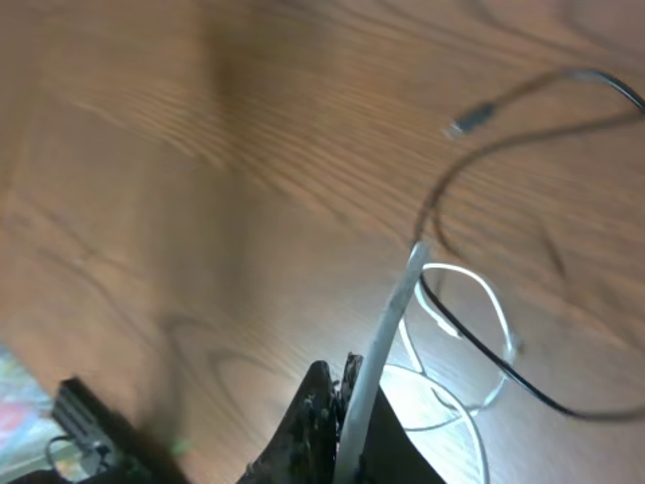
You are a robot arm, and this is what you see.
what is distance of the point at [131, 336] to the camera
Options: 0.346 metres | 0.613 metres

0.613 metres

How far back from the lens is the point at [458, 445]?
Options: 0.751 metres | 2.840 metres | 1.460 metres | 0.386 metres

0.386 metres

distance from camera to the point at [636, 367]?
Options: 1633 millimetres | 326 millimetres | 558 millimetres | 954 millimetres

326 millimetres

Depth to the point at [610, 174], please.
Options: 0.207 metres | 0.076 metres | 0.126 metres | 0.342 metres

0.342 metres

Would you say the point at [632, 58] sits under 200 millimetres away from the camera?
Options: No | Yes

No

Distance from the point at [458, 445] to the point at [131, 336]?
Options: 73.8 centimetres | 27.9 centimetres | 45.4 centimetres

45.4 centimetres

